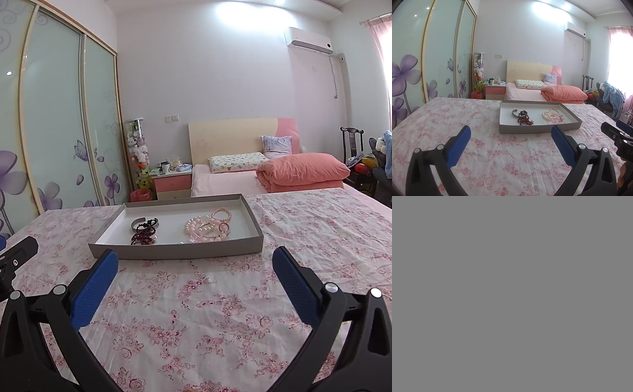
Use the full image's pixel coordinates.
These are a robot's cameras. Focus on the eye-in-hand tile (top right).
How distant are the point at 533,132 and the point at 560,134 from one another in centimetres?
22.4

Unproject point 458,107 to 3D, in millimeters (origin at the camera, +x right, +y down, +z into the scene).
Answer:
(-267, 44, 427)

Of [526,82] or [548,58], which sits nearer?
[526,82]

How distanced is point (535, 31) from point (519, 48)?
0.682m

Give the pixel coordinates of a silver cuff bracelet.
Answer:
(515,113)

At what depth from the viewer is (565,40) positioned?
7.048 ft

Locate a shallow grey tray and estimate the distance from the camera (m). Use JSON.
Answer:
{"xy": [539, 129], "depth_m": 0.293}

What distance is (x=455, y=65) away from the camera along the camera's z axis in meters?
1.344

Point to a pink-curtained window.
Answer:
(623, 59)

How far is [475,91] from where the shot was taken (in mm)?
2191

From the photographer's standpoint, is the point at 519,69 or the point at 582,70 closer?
the point at 519,69

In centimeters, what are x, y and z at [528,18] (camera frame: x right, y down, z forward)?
(41.6, -206.9, 187.7)

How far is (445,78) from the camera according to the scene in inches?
44.17

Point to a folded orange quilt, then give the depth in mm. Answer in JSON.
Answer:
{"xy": [564, 92], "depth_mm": 1284}

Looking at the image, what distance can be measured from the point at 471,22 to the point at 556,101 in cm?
240.6

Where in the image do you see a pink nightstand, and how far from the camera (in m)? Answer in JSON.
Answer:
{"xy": [495, 91], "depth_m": 2.089}

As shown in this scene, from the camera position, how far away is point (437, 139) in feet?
0.684

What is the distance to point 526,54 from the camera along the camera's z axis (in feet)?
7.290

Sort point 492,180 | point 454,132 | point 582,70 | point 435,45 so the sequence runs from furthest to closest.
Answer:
1. point 582,70
2. point 435,45
3. point 454,132
4. point 492,180

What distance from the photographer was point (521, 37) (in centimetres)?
206.7

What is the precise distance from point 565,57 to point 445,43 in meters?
2.806

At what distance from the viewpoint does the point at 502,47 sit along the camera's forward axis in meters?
2.115

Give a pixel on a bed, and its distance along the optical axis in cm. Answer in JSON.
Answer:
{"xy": [527, 92], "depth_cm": 175.2}
